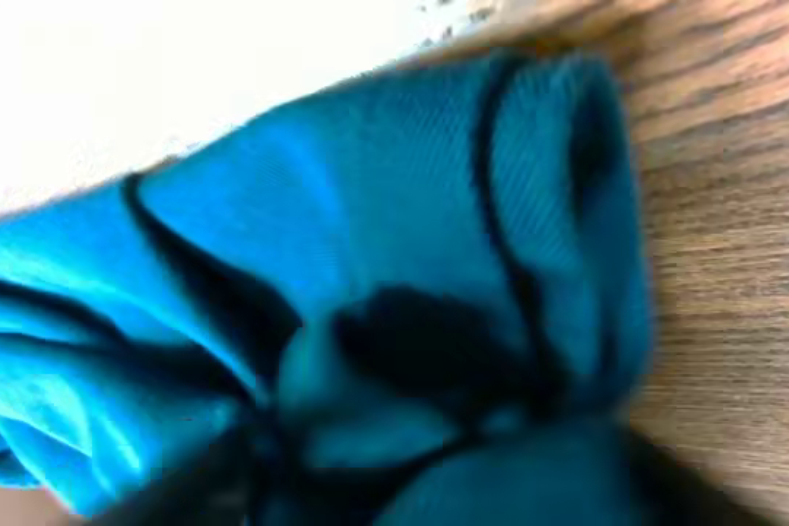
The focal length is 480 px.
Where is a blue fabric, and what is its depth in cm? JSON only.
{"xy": [431, 181], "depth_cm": 7.3}
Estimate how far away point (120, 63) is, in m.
0.108
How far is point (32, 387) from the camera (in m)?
0.168
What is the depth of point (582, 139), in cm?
6.5
